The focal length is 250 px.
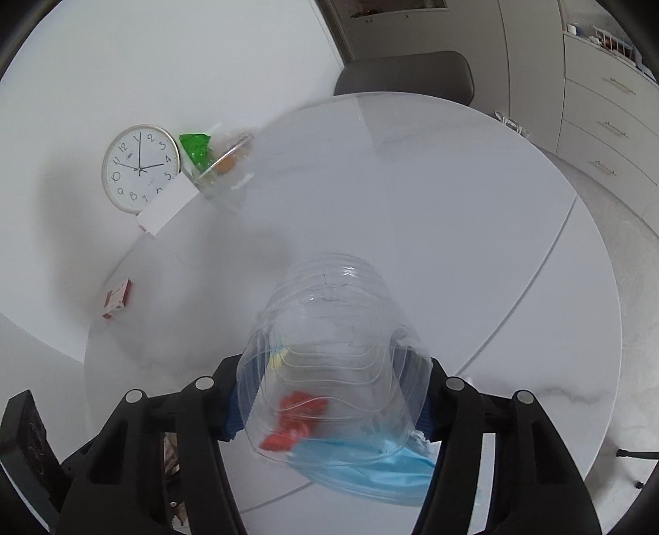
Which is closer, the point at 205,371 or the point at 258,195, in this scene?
the point at 205,371

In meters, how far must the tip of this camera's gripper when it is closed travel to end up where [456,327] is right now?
0.16

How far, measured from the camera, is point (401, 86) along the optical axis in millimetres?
595

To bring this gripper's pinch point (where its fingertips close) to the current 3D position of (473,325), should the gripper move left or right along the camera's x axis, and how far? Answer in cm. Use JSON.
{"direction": "right", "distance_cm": 14.3}

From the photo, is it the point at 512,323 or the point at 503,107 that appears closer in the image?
the point at 512,323

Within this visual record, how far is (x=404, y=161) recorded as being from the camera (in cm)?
38.1

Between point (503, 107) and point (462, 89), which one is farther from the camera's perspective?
point (503, 107)

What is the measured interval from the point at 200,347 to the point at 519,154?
23.54 inches

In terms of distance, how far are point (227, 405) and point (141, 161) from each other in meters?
0.76

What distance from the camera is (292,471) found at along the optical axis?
19.9 centimetres

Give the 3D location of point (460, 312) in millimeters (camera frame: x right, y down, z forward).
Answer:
(133, 42, 231)

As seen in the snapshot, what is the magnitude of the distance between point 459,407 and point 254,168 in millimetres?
616

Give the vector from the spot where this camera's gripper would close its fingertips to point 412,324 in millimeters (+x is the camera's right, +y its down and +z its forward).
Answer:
(84, 17, 115)

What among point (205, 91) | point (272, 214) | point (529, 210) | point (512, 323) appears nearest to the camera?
point (512, 323)

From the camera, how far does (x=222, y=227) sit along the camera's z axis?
467 mm

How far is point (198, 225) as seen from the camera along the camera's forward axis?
518mm

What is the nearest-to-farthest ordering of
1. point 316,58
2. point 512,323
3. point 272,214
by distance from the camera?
point 512,323, point 272,214, point 316,58

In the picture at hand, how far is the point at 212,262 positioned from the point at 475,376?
1.402 feet

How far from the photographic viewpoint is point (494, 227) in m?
0.26

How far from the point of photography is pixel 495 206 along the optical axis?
276mm

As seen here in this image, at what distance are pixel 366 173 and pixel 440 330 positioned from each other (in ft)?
0.92

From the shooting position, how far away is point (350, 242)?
330mm

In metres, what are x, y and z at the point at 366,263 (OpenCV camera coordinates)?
(0.045, -0.010, 0.302)

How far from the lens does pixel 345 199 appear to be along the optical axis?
377 millimetres

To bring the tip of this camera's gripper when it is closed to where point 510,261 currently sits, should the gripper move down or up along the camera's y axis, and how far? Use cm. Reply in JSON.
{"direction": "up", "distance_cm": 4.7}

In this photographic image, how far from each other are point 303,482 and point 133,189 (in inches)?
30.99

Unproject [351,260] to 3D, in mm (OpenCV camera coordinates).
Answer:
(27, -13, 309)
